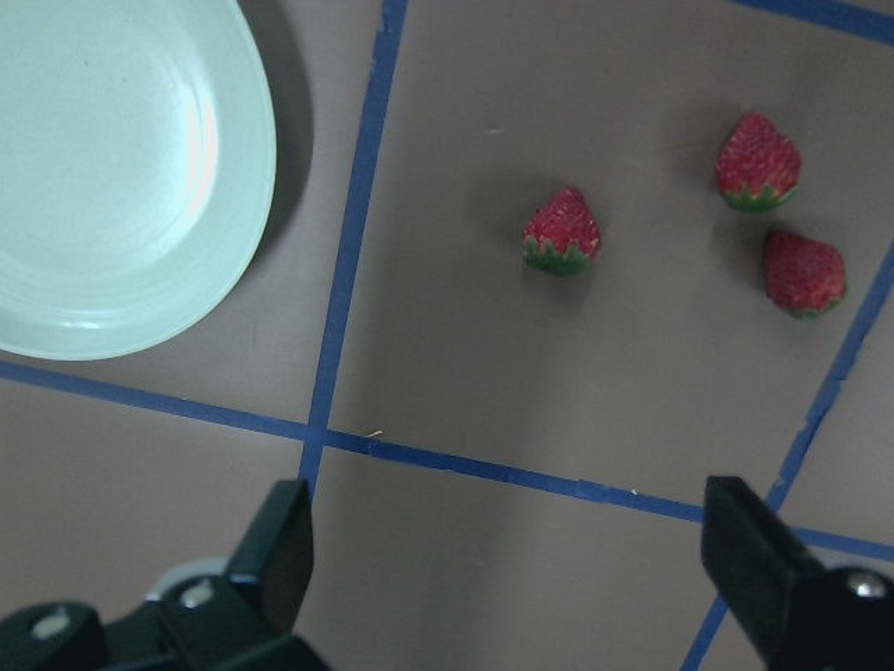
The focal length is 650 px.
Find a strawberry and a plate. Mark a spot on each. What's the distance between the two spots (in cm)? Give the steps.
Strawberry: pixel (759, 164), depth ~ 25.0 cm
Plate: pixel (137, 133), depth ~ 27.1 cm
Offset across the image ~ 24.9 cm
Depth offset = 27.1 - 25.0 = 2.1 cm
Total distance = sqrt(offset across the image**2 + depth offset**2) = sqrt(24.9**2 + 2.1**2) = 25.0 cm
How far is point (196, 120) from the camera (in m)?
0.267
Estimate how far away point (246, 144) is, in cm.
26.4
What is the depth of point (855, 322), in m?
0.303
